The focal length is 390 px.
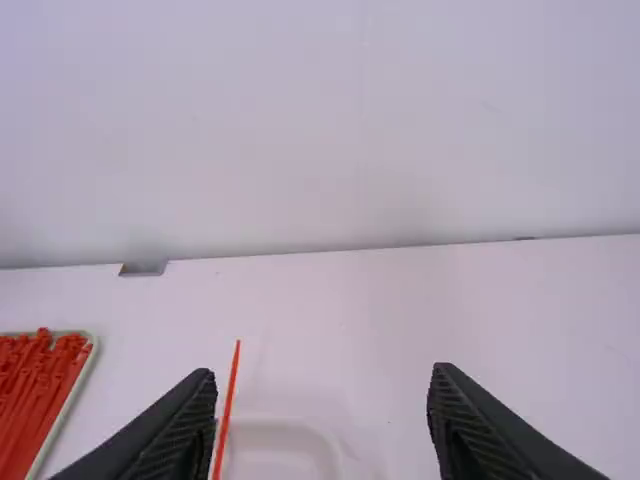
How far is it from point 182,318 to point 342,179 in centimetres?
27.4

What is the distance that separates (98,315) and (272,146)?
0.311m

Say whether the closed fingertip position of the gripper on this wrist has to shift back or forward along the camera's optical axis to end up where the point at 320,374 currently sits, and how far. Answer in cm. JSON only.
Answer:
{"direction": "forward", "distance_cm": 32.8}

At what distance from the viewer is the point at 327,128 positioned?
1.595 feet

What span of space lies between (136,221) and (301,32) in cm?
33.9

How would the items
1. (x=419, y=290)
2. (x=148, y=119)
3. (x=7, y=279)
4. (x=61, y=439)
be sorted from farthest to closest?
(x=7, y=279) > (x=419, y=290) > (x=148, y=119) > (x=61, y=439)

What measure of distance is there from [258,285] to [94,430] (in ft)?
0.791

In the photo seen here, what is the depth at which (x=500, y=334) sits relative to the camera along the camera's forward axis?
45.6 cm

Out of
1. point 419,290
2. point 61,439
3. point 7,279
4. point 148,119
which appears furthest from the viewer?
point 7,279

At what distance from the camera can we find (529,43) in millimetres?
437

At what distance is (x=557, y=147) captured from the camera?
0.515 m

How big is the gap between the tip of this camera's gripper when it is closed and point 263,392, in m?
0.341

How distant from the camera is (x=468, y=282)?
52.5cm

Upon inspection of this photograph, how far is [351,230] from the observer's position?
58.2 cm

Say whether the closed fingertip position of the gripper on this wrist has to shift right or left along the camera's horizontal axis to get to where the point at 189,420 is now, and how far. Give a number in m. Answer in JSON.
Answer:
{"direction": "left", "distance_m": 0.027}

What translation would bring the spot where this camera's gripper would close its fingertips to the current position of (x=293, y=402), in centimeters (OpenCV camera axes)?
(-2.9, 12.6, 30.4)

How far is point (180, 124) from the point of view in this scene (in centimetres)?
47.3

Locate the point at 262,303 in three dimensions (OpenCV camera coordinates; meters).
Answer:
(-0.076, 0.076, 0.508)

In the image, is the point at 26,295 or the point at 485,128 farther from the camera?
the point at 26,295

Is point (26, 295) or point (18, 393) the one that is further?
point (26, 295)

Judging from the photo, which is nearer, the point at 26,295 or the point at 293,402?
the point at 293,402

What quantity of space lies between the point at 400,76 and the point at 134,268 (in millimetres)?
447

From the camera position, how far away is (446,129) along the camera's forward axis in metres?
0.495

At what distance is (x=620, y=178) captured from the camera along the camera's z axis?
54.7 centimetres

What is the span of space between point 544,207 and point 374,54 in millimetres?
339

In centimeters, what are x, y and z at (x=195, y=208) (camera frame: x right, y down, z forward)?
(-17.6, -5.0, 54.7)

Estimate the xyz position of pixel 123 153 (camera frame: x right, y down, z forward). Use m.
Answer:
(-0.250, -0.115, 0.493)
